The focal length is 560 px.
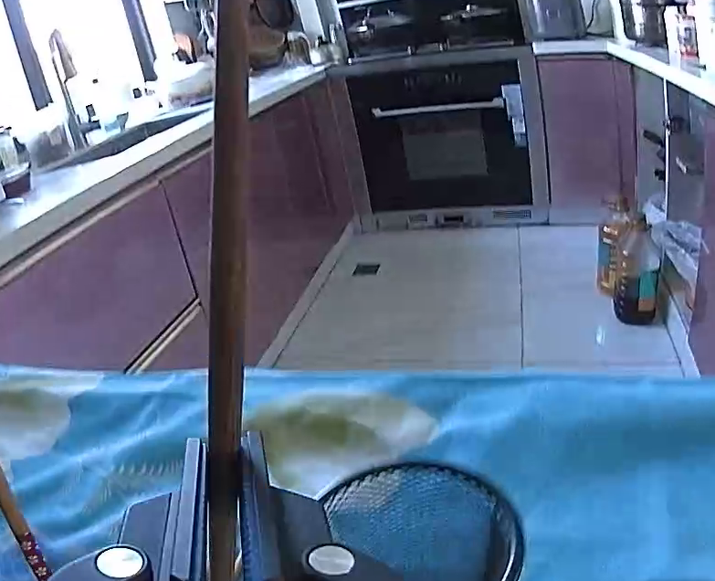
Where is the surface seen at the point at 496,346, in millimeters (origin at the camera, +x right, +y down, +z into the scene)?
(442, 169, 1726)

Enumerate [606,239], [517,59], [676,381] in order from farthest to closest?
[517,59], [606,239], [676,381]

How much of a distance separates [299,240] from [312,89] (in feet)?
2.307

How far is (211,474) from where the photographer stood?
0.344 ft

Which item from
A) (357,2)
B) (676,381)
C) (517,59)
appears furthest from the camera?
(357,2)

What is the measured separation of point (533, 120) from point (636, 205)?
1.825ft

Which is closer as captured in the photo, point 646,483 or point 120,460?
point 646,483

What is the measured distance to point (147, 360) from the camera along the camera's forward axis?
1106 mm

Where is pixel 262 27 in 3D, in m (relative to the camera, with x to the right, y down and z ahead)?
(-0.425, -1.360, 2.655)

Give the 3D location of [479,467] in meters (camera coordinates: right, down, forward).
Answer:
(0.082, 0.109, 0.341)

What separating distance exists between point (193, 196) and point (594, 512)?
47.53 inches

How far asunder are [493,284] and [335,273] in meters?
0.659

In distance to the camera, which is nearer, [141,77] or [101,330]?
[101,330]

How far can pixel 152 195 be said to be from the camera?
1145mm

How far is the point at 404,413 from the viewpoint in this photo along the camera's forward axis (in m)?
0.391

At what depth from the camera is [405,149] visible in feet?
8.059

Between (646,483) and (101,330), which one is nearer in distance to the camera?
(646,483)

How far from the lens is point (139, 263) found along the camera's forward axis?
109.1 centimetres

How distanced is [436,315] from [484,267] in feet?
1.320

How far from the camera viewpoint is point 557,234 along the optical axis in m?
2.357

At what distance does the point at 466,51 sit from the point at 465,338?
47.36 inches

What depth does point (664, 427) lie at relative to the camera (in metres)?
0.330

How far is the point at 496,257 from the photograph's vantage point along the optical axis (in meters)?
2.253
